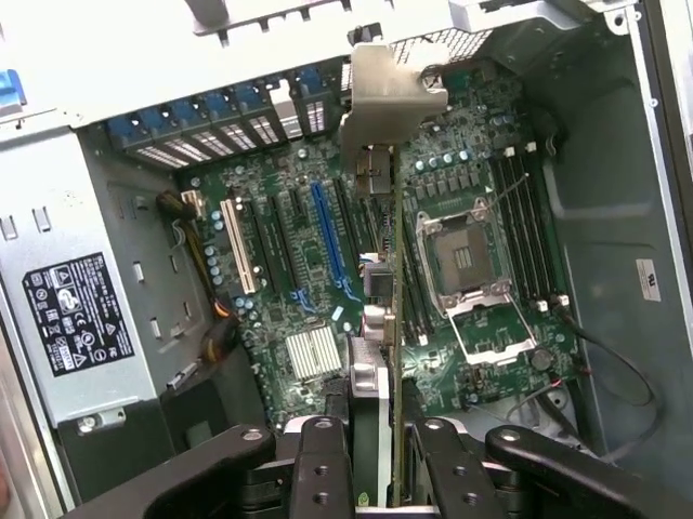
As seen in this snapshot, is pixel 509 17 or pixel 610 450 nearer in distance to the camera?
pixel 509 17

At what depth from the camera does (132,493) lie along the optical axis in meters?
0.078

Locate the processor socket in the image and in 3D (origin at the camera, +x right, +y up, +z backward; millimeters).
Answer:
[463, 260], at (111, 5, -398)

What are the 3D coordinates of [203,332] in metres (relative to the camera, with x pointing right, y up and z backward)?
(-0.120, -0.057, -0.359)

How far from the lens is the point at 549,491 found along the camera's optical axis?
91mm

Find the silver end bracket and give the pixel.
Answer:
(386, 102)

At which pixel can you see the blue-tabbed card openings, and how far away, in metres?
(233, 109), 0.278 metres

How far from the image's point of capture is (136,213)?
0.293 metres

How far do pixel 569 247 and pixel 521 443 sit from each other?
34.0 cm

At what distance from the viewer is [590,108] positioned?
0.310 metres

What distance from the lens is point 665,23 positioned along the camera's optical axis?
0.794 feet

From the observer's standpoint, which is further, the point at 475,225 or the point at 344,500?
the point at 475,225

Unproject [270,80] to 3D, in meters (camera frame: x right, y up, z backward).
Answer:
(-0.049, 0.120, -0.276)

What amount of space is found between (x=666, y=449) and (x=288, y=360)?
0.314m

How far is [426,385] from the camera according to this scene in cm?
40.8

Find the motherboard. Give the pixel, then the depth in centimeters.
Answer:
(315,356), 39.6 centimeters

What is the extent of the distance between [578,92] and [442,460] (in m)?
0.326

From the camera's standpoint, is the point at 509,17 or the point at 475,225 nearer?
the point at 509,17

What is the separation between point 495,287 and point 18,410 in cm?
37.1

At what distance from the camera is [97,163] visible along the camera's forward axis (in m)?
0.256

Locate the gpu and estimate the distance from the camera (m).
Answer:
(394,315), 0.140 m

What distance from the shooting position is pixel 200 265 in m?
0.383
